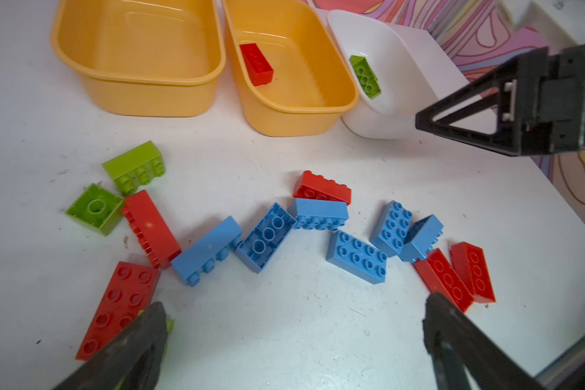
If this image were a map with north pointing down, which of the blue brick at (x=355, y=256) or the lime green lego at (x=136, y=166) would lie further north?
The blue brick

Calling sorted(objects, key=lambda o: o.y) on pixel coordinates with y pointing down, which is last, the lime green lego at (x=136, y=166) or the blue brick at (x=355, y=256)?
The blue brick

